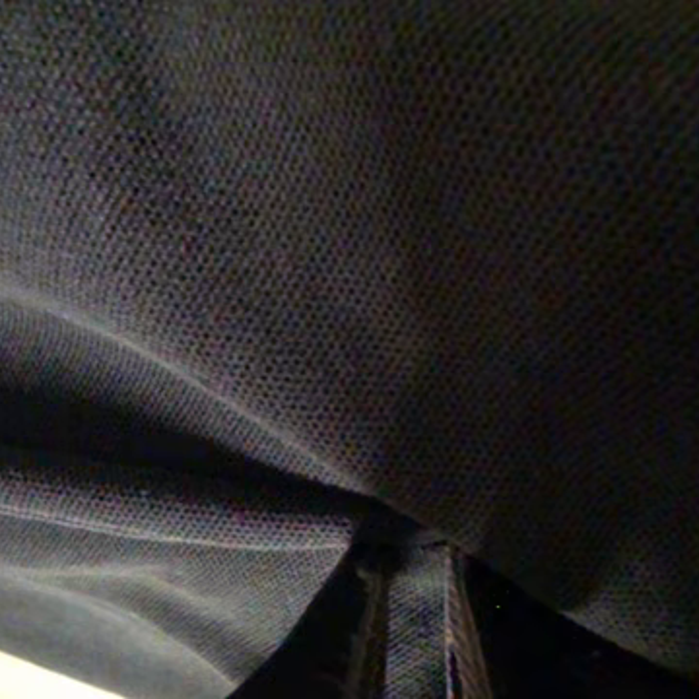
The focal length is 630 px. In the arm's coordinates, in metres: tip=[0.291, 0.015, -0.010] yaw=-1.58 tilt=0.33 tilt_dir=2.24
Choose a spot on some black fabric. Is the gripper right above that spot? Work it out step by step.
Black fabric: at (567, 278)
Where the gripper would land: (424, 578)
Gap right in the picture: about 0.014 m
Gap up in the picture: about 0.053 m
Picture right, in the arm's axes = (cos(yaw), sin(yaw)) = (cos(-1.58), sin(-1.58)) = (-0.009, -1.000)
Picture up, in the arm's axes = (-sin(yaw), cos(yaw)) = (1.000, -0.009)
Move = gap right * picture right + gap up * picture up = 0.014 * (-0.009, -1.000) + 0.053 * (1.000, -0.009) = (0.053, -0.014) m
New position = tip + move = (0.291, 0.015) + (0.053, -0.014) = (0.344, 0.001) m
Length of the move = sqrt(0.053^2 + (-0.014)^2) = 0.055 m
Lined up (within 0.02 m)? 0.055 >= 0.02, so no
